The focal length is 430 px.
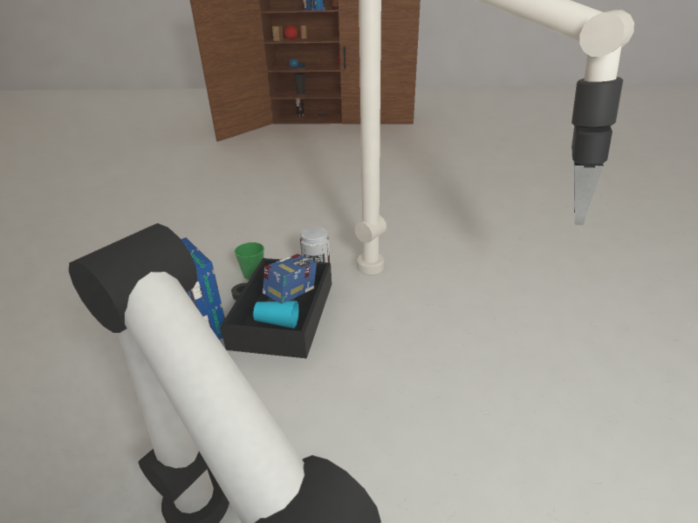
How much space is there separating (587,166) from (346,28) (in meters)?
2.046

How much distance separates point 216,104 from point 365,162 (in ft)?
5.160

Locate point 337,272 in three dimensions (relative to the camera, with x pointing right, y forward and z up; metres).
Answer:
(-0.036, 1.314, -0.033)

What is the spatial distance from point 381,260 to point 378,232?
10.5 cm

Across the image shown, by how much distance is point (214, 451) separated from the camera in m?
0.332

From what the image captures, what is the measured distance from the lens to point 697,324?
3.544 ft

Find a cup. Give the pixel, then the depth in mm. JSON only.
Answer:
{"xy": [277, 313], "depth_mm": 1062}

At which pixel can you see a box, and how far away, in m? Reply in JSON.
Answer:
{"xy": [289, 278], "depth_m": 1.057}

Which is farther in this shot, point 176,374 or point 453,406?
point 453,406

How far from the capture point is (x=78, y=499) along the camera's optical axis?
745 millimetres

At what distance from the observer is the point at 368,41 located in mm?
976

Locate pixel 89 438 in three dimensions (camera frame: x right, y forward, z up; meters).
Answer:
(-0.505, 0.847, -0.344)

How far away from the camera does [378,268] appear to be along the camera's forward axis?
1288 mm

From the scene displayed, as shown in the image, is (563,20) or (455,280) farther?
(455,280)

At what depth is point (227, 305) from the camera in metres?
1.189

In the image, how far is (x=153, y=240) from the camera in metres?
0.425

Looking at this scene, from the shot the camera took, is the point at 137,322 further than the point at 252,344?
No

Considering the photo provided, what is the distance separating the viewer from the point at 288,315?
1055mm

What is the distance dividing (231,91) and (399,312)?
6.061 ft
